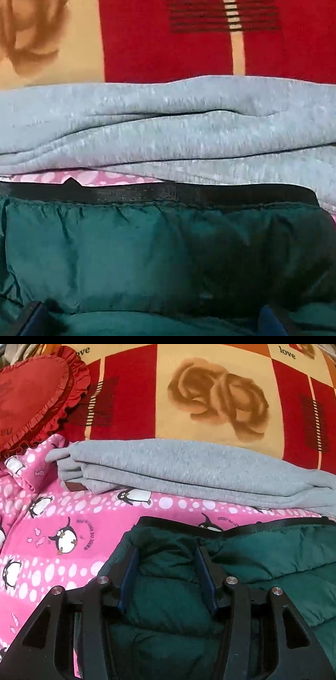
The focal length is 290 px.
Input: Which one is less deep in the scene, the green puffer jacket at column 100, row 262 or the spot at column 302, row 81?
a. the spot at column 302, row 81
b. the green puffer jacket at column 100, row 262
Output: b
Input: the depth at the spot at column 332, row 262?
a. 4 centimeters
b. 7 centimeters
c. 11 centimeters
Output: c
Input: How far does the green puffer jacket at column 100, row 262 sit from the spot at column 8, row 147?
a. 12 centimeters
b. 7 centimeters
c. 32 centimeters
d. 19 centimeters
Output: d
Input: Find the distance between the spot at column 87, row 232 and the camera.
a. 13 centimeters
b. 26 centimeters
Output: a
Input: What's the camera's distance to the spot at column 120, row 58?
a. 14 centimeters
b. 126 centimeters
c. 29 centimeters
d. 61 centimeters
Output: c
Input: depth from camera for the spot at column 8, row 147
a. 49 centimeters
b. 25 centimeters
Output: b
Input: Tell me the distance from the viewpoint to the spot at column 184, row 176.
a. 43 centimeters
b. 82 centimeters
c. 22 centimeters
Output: c
